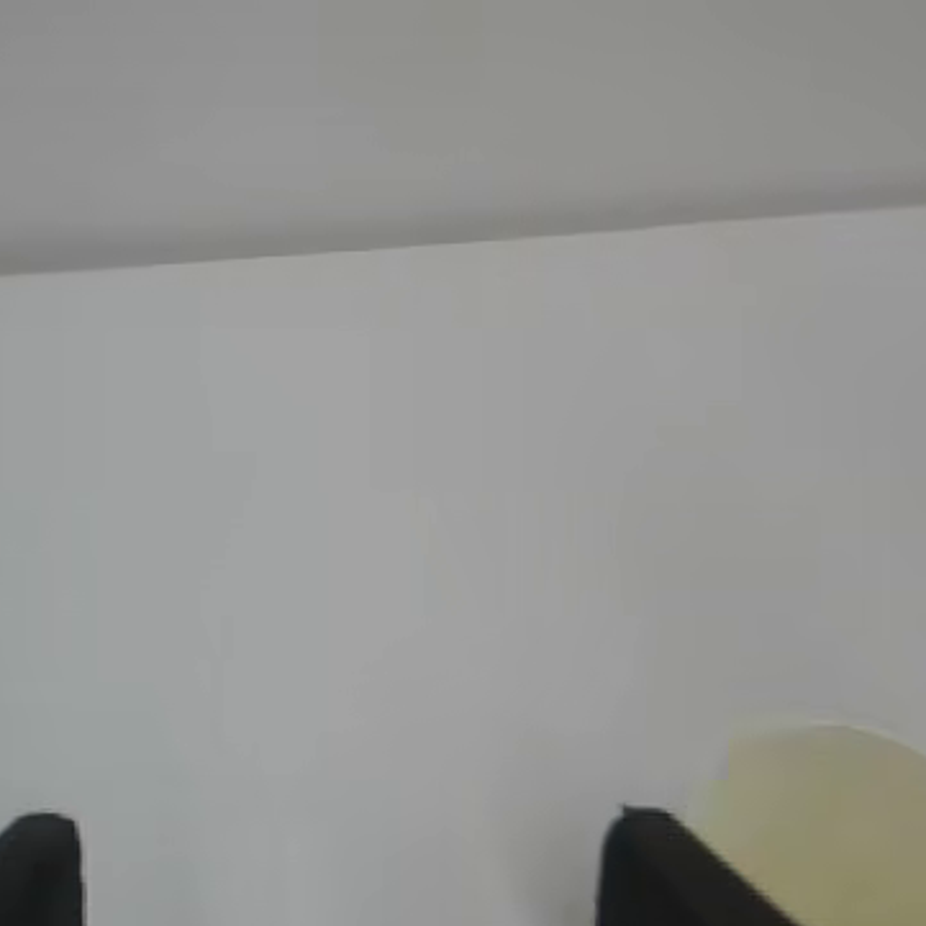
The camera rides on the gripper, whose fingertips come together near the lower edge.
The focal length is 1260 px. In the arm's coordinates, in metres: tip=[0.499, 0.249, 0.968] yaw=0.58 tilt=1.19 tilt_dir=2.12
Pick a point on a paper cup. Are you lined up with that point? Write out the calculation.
Paper cup: pixel (901, 870)
Where the gripper would land if lowered straight down: below the image
Offset right in the image ~ 0.141 m
Offset up in the image ~ 0.102 m
Image right, in the arm's axes = (cos(yaw), sin(yaw)) = (cos(0.58), sin(0.58)) = (0.836, 0.548)
Image up, in the arm's axes = (-sin(yaw), cos(yaw)) = (-0.548, 0.836)
Move = offset right * image right + offset up * image up = 0.141 * (0.836, 0.548) + 0.102 * (-0.548, 0.836) = (0.062, 0.163) m
New position = tip + move = (0.499, 0.249) + (0.062, 0.163) = (0.561, 0.412) m
Distance to move = sqrt(0.062**2 + 0.163**2) = 0.174 m
Lined up (within 0.02 m)? 0.174 >= 0.02, so no
